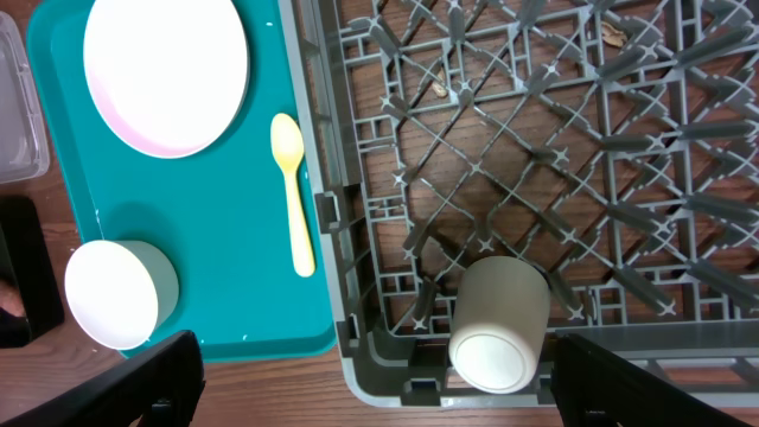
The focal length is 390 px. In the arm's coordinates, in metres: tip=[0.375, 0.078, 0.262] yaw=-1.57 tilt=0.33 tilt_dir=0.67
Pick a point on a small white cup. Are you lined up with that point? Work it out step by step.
Small white cup: at (122, 284)
Spot straight below the gripper: (438, 204)
Offset right in the image: about -0.320 m
Offset up in the image: about -0.093 m
Image right, in the arm's axes = (cos(yaw), sin(yaw)) = (cos(-1.57), sin(-1.57)) = (0.001, -1.000)
Image up, in the arm's axes = (-sin(yaw), cos(yaw)) = (1.000, 0.001)
Move = offset right * image right + offset up * image up = -0.320 * (0.001, -1.000) + (-0.093) * (1.000, 0.001) = (-0.093, 0.320) m
Target = tip + move = (0.375, 0.078) + (-0.093, 0.320) = (0.282, 0.398) m
Length of the move = sqrt((-0.093)^2 + 0.320^2) = 0.333 m
Lined up (within 0.02 m)? 0.333 >= 0.02, so no
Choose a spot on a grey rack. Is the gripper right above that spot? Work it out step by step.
Grey rack: at (612, 209)
Spot straight below the gripper: (438, 204)
Offset right in the image: about 0.138 m
Offset up in the image: about 0.004 m
Image right, in the arm's axes = (cos(yaw), sin(yaw)) = (cos(-1.57), sin(-1.57)) = (0.001, -1.000)
Image up, in the arm's axes = (-sin(yaw), cos(yaw)) = (1.000, 0.001)
Move = offset right * image right + offset up * image up = 0.138 * (0.001, -1.000) + 0.004 * (1.000, 0.001) = (0.004, -0.138) m
Target = tip + move = (0.375, 0.078) + (0.004, -0.138) = (0.379, -0.060) m
Length of the move = sqrt(0.004^2 + (-0.138)^2) = 0.138 m
Lined up (within 0.02 m)? 0.138 >= 0.02, so no
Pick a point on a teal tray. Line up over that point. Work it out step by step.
Teal tray: at (198, 205)
Spot straight below the gripper: (438, 204)
Offset right in the image: about -0.254 m
Offset up in the image: about -0.014 m
Image right, in the arm's axes = (cos(yaw), sin(yaw)) = (cos(-1.57), sin(-1.57)) = (0.001, -1.000)
Image up, in the arm's axes = (-sin(yaw), cos(yaw)) = (1.000, 0.001)
Move = offset right * image right + offset up * image up = -0.254 * (0.001, -1.000) + (-0.014) * (1.000, 0.001) = (-0.014, 0.254) m
Target = tip + move = (0.375, 0.078) + (-0.014, 0.254) = (0.361, 0.332) m
Length of the move = sqrt((-0.014)^2 + 0.254^2) = 0.254 m
Lined up to begin with (within 0.02 m)? 0.254 >= 0.02, so no
